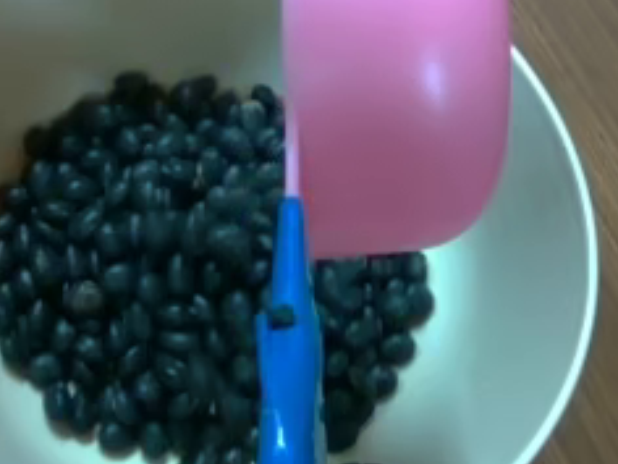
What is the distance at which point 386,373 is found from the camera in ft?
0.793

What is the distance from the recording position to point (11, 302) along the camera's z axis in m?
0.224

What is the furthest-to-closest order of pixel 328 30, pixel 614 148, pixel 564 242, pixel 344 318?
pixel 614 148 > pixel 344 318 > pixel 564 242 > pixel 328 30

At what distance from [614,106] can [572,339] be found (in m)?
0.192

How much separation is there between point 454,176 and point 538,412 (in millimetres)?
81

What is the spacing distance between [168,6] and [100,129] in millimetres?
40

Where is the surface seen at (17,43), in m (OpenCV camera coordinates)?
(-0.075, -0.049, 0.216)

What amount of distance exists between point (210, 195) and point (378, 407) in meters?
0.076

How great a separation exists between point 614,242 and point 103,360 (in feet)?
0.680

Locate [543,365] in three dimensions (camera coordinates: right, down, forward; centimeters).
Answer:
(5.6, 3.1, 20.3)

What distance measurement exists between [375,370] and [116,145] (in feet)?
0.319

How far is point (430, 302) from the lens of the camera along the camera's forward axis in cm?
25.2

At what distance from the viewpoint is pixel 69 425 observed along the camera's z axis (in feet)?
0.713

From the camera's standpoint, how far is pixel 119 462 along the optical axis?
0.218 metres

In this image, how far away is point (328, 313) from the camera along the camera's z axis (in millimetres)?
239

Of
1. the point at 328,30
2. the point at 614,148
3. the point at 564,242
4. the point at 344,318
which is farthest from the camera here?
the point at 614,148

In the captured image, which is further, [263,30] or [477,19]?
[263,30]

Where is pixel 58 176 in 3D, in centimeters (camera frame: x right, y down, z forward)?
(-6.8, -1.5, 23.1)

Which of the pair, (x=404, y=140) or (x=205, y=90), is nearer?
(x=404, y=140)

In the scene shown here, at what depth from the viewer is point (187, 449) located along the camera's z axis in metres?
0.222

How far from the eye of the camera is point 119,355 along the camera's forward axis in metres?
0.221

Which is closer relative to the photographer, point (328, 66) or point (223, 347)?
point (328, 66)

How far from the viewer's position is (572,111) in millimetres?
353
